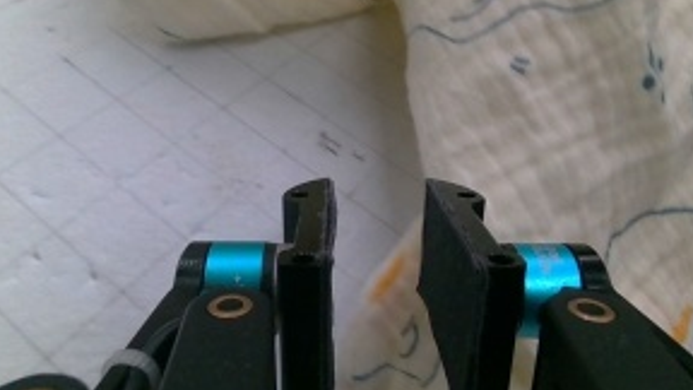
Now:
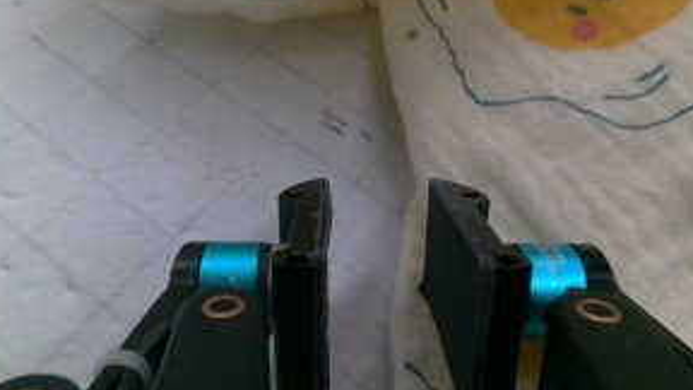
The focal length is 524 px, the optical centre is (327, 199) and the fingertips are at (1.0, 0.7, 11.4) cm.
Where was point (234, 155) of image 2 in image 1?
[241, 168]
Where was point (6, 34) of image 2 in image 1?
[40, 56]
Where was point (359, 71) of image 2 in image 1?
[351, 100]
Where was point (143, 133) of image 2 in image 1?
[160, 146]
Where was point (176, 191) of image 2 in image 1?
[189, 197]
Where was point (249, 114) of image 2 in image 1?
[254, 133]
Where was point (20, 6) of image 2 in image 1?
[53, 32]
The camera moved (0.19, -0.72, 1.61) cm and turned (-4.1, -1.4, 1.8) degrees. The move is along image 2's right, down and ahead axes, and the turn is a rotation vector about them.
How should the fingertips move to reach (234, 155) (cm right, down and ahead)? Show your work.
In image 1: (241, 168)
Lens distortion: small
With the camera's turn undone = (241, 168) rotated by (4.1, 1.4, -1.8) degrees = (252, 133)
Parallax in y = 133 − 155 = -22 px
Pixels from centre = 133 − 199 = -66 px
Depth = (focal length × move down − pixels from centre × move ahead) ÷ parallax = (524 × (-0.72) − (-66) × 1.61) ÷ (-22) = (-377.28 − (-106.26)) ÷ (-22) = -271.02 ÷ (-22) = 12.3 cm
Right of the camera = (x − centre x) × depth ÷ focal length = (234 − 327) × 12.3 ÷ 524 = -2.2 cm
Down from the camera = (y − centre y) × depth ÷ focal length = (155 − 199) × 12.3 ÷ 524 = -1.0 cm
Offset = (right, down, depth) − fingertips = (-2.2, -1.0, 12.3) − (1.0, 0.7, 11.4) = (-3.2, -1.7, 0.9) cm
Between the fingers? maybe
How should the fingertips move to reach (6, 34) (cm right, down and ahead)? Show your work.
In image 1: (40, 56)
Lens distortion: small
With the camera's turn undone = (40, 56) rotated by (4.1, 1.4, -1.8) degrees = (45, 26)
Parallax in x = 45 − 6 = 39 px
Pixels from centre = 45 − 327 = -282 px
Depth = (focal length × move right − pixels from centre × move ahead) ÷ parallax = (524 × 0.19 − (-282) × 1.61) ÷ 39 = (99.56 − (-454.02)) ÷ 39 = 553.58 ÷ 39 = 14.2 cm
Right of the camera = (x − centre x) × depth ÷ focal length = (6 − 327) × 14.2 ÷ 524 = -8.7 cm
Down from the camera = (y − centre y) × depth ÷ focal length = (34 − 199) × 14.2 ÷ 524 = -4.5 cm
Offset = (right, down, depth) − fingertips = (-8.7, -4.5, 14.2) − (1.0, 0.7, 11.4) = (-9.7, -5.2, 2.8) cm
Between the fingers? no
